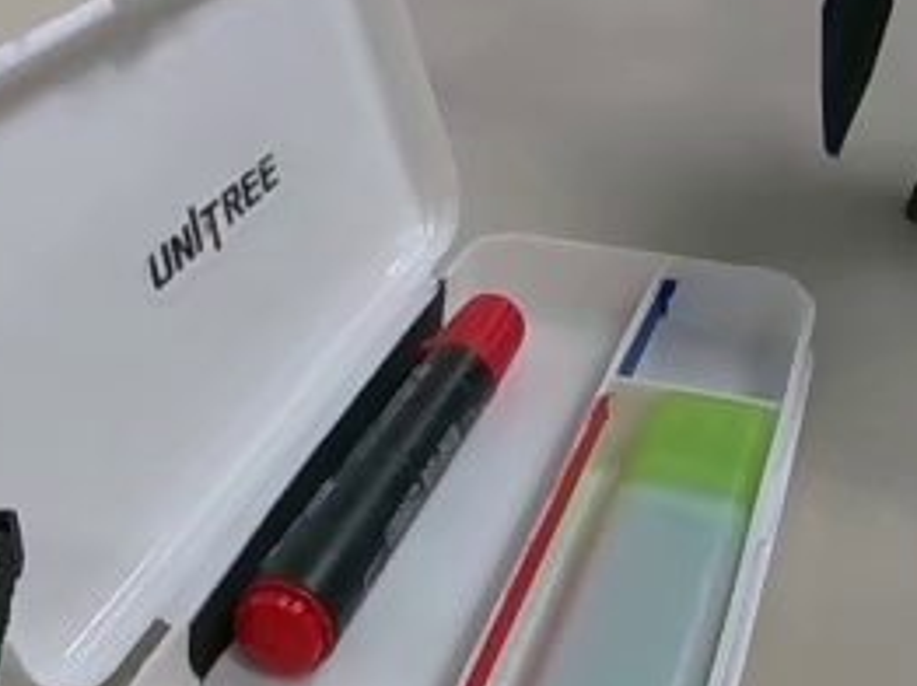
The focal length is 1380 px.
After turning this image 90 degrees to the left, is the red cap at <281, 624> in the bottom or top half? bottom
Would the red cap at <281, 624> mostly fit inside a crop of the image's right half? no
